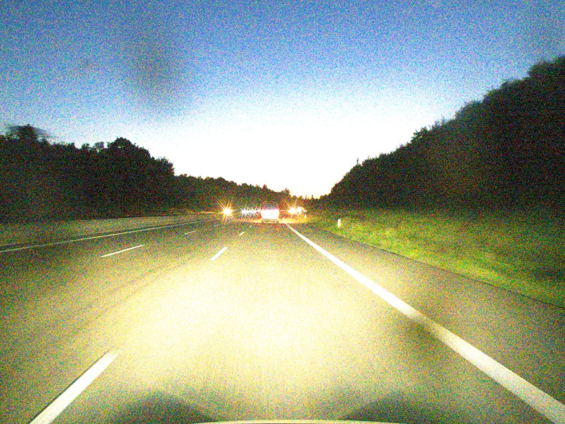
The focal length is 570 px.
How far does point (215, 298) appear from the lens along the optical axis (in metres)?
9.68

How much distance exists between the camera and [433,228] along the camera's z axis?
30.4 meters

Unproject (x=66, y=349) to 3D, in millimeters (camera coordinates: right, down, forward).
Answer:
(-2314, 1406, 6091)

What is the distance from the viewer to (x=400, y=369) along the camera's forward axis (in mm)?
5610

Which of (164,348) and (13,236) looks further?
(13,236)

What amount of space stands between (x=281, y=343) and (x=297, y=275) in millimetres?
6867

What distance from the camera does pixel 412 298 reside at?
405 inches

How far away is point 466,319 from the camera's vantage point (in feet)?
27.3

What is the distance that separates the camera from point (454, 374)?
217 inches

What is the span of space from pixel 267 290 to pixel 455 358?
17.9ft

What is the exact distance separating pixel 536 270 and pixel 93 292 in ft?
34.4

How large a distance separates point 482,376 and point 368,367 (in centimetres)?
107

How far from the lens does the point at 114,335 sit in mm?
6782

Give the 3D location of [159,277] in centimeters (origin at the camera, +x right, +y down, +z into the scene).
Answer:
(-272, 139, 1261)

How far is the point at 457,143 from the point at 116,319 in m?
52.8

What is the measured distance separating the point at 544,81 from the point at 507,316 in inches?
1667

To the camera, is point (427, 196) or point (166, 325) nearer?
point (166, 325)

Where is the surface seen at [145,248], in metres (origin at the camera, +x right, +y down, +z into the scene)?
(-5.23, 1.33, 21.72)

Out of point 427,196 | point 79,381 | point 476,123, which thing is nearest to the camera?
point 79,381

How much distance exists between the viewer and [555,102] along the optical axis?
39784 mm

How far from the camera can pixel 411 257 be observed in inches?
775

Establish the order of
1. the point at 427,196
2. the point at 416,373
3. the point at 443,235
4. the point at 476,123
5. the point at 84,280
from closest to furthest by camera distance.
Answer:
the point at 416,373, the point at 84,280, the point at 443,235, the point at 427,196, the point at 476,123
